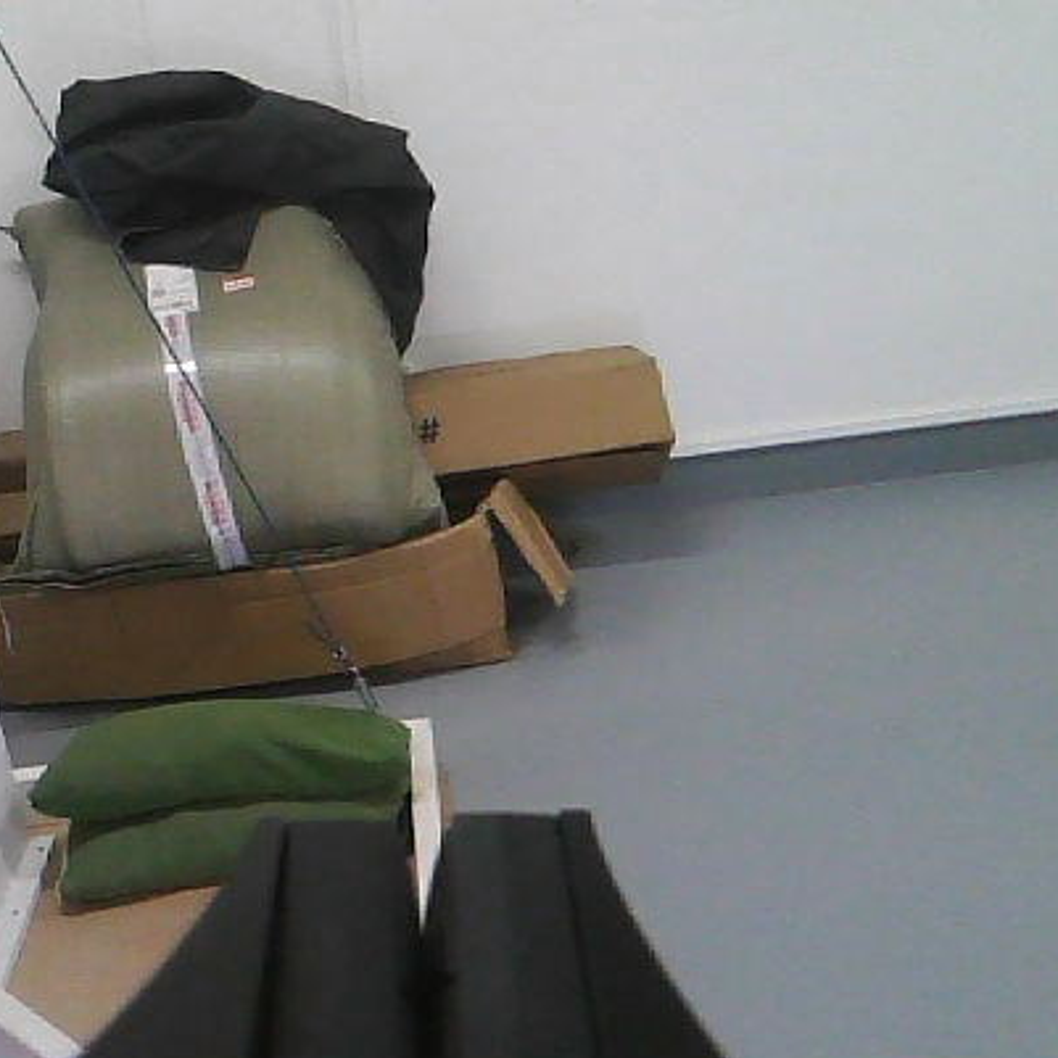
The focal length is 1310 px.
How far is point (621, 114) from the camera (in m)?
2.28
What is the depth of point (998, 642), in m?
1.97
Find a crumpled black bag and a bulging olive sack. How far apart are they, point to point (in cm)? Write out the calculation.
Crumpled black bag: at (241, 159), depth ≈ 201.7 cm
Bulging olive sack: at (225, 370), depth ≈ 191.6 cm
Gap across the image ≈ 34.0 cm
Depth gap = 201.7 - 191.6 = 10.1 cm
Total distance = √(gap across the image² + depth gap²) = √(34.0² + 10.1²) = 35.5 cm
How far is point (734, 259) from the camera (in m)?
2.40
